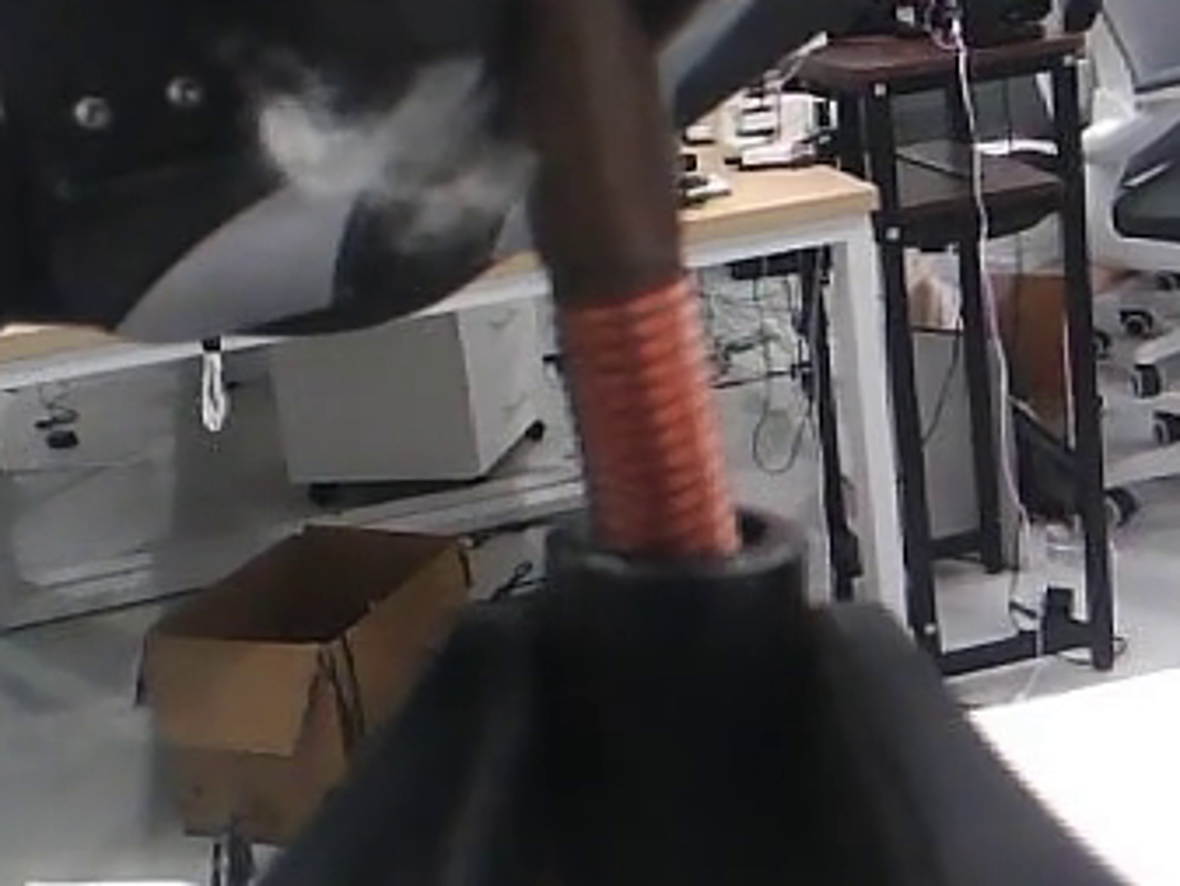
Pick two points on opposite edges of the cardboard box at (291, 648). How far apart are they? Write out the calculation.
Real size: about 42.6 cm
Edge pixels: (175, 797), (382, 532)
Size in pixels = sqrt((382 - 175)^2 + (797 - 532)^2) = 336 px
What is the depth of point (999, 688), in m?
2.21
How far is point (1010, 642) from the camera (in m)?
2.28
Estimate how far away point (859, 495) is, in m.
2.01
